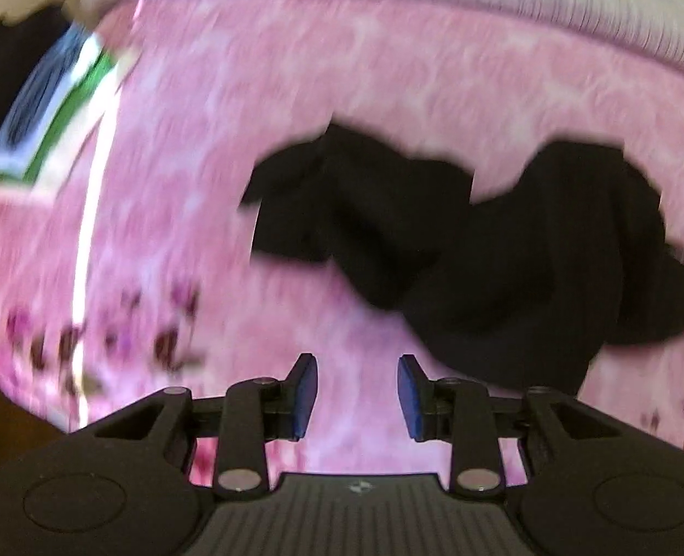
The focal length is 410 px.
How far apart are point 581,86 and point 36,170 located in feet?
2.77

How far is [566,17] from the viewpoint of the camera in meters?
0.53

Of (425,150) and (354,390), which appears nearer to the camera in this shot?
(354,390)

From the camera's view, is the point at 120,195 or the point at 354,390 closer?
the point at 354,390

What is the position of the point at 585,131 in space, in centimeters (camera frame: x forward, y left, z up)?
(48.8, -35.0, 21.3)

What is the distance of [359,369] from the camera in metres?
0.39

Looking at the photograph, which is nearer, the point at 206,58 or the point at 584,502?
the point at 584,502

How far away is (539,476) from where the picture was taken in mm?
59

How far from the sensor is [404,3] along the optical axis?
0.59m

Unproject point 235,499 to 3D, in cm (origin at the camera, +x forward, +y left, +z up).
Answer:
(5.9, 1.8, -3.7)

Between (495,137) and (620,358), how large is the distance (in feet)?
1.05

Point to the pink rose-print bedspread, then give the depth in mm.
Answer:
(367, 80), 537 mm

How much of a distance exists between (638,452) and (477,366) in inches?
11.43

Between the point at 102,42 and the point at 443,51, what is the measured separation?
651 millimetres

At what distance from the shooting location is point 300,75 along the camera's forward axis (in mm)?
550

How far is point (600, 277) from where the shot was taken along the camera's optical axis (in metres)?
0.30

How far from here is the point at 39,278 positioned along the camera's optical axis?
1.462ft

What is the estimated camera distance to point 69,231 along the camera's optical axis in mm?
472
